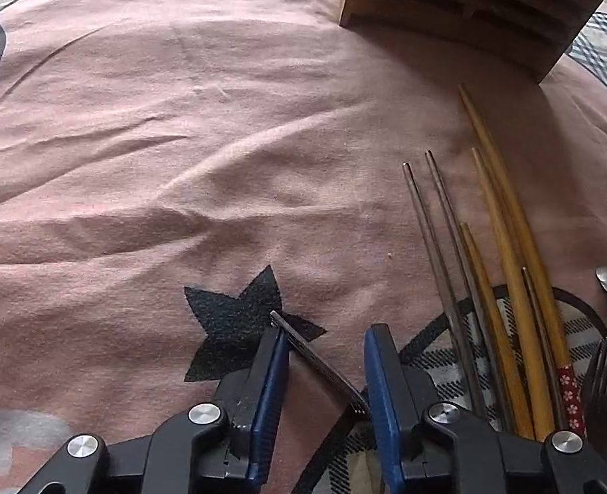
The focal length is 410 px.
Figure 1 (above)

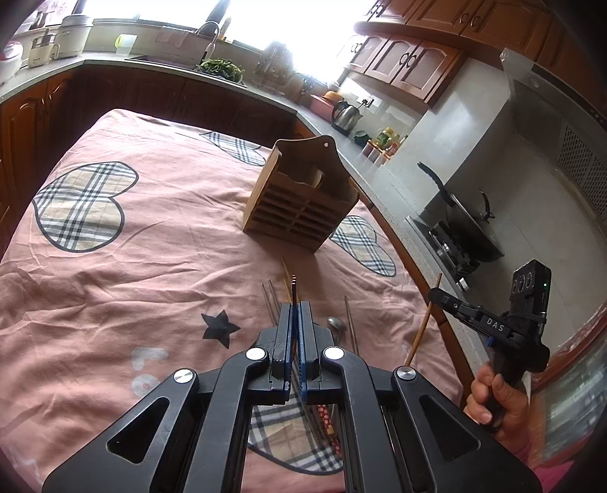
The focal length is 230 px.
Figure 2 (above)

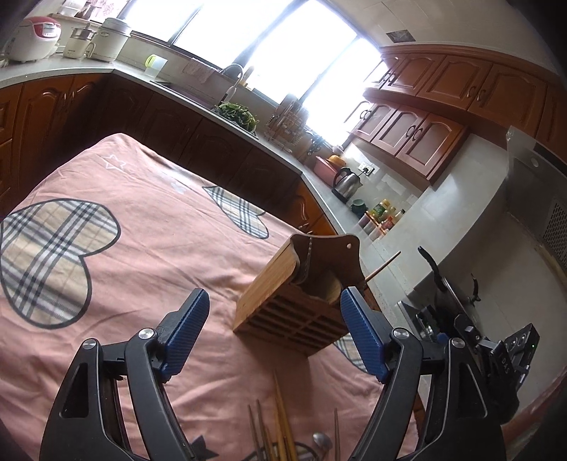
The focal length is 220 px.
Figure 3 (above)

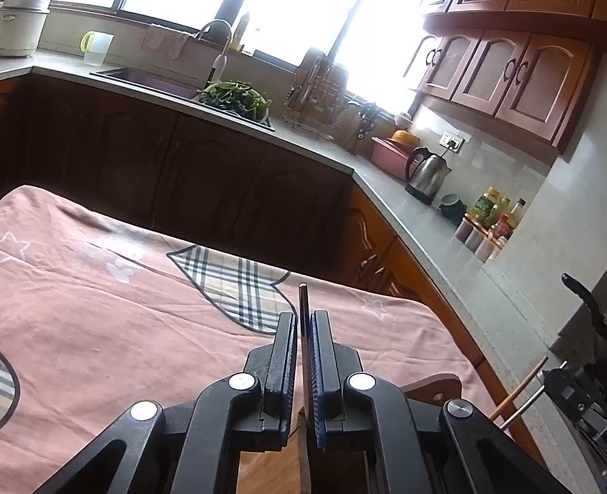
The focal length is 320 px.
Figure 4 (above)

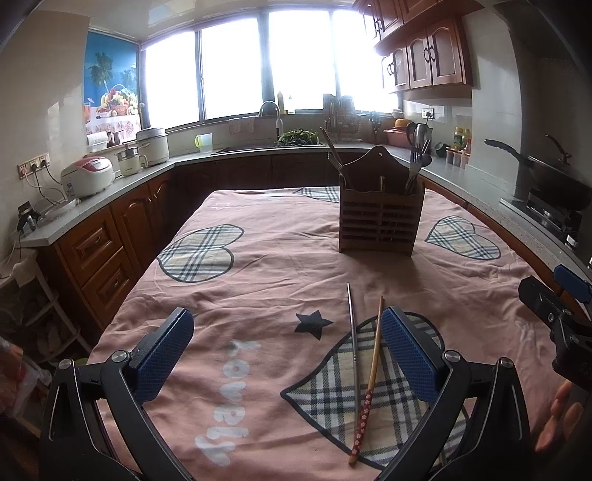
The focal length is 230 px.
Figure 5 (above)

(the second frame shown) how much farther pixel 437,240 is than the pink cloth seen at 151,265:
520 mm
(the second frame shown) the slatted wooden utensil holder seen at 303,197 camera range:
343 mm
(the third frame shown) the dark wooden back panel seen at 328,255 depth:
286 mm
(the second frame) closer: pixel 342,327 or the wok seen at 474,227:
pixel 342,327
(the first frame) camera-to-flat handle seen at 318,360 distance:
127 mm
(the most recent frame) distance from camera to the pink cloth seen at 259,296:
309 mm
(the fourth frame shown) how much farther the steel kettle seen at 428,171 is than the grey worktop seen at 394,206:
310 mm
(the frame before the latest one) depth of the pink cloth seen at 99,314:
284 mm
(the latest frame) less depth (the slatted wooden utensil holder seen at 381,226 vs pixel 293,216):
the slatted wooden utensil holder seen at 381,226
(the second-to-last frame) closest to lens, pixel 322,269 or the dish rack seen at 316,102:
pixel 322,269
